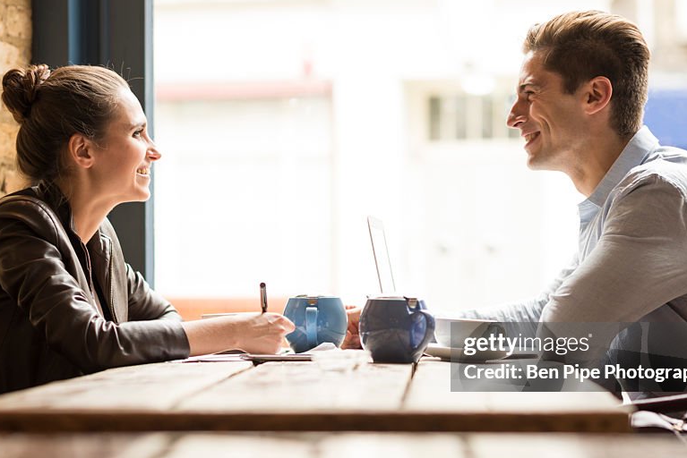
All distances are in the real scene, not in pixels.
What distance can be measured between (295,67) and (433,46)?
1.14 meters

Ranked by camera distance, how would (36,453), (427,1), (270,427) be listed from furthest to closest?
(427,1), (270,427), (36,453)

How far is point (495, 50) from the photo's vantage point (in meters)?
6.57

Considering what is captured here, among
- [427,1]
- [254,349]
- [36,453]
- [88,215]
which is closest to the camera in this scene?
[36,453]

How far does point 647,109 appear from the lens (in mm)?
2037

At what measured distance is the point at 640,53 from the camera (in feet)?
6.27

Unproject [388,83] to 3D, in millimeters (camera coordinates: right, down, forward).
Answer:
(356, -1155, 6919)

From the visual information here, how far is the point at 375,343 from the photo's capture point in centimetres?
135

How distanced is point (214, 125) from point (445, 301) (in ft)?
7.83

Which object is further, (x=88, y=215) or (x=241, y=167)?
(x=241, y=167)

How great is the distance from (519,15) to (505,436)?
6.24 m

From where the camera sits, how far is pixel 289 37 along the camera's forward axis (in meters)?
7.08

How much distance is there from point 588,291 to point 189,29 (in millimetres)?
6067

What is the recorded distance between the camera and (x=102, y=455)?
68 cm

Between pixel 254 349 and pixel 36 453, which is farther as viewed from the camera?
pixel 254 349

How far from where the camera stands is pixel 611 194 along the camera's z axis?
166 cm

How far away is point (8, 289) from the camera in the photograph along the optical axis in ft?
4.97

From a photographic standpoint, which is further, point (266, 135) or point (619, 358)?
point (266, 135)

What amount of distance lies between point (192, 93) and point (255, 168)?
778mm

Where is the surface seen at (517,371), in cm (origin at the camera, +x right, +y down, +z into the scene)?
(24, 20, 121)

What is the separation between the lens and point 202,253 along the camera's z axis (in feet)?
23.8

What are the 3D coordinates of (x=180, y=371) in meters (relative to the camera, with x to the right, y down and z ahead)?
(-0.23, 0.20, 1.23)

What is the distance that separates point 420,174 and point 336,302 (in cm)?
558
